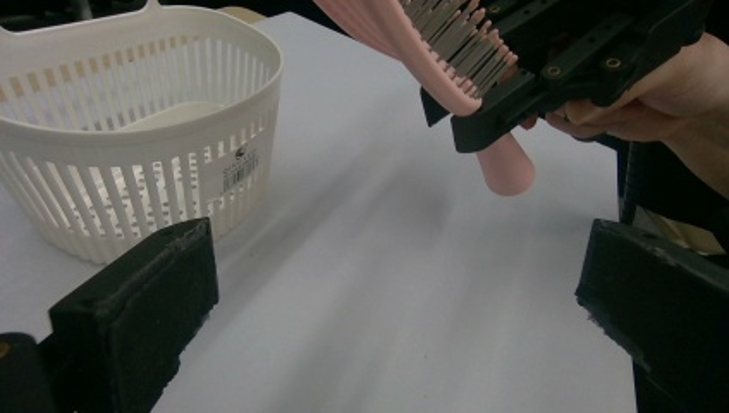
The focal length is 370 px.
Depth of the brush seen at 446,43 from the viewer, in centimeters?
12.1 centimeters.
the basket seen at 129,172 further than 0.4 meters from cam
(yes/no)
No.
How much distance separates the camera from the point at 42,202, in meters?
0.180 meters.
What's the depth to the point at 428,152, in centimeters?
38.3 centimeters.
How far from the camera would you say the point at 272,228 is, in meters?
0.267 meters.
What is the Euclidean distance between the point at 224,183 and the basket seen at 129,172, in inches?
2.0 inches.
